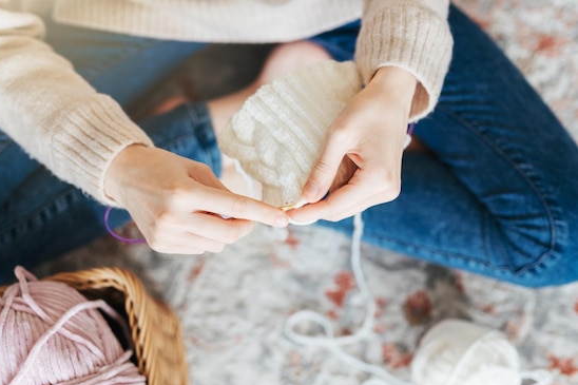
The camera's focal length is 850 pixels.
What's the grasp width for the ribbed sleeve cuff @ (93, 143)?
87 mm
What's the distance from my viewpoint to the ribbed sleeve cuff @ (93, 143)?
807 mm
